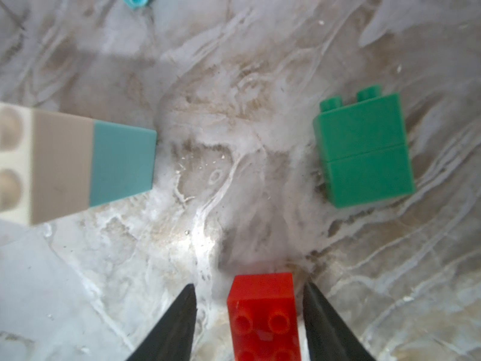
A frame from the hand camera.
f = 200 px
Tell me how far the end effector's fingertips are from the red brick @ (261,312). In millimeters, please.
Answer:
8
